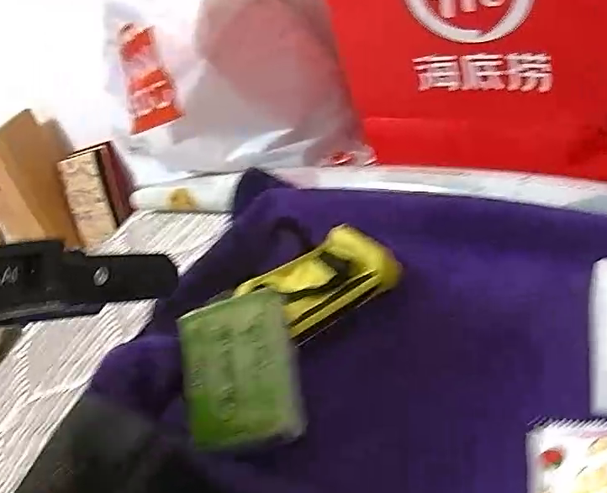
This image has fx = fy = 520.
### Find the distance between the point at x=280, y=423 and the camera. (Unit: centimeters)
Around 22.8 centimeters.

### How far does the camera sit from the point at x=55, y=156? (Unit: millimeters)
Roughly 919 millimeters from the viewpoint.

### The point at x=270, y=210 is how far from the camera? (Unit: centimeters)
About 38.3 centimeters.

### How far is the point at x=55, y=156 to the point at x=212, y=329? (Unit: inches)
approx 32.5 inches

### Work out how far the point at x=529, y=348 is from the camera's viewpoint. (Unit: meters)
It's about 0.235 meters away.

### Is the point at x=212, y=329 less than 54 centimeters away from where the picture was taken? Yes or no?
Yes.

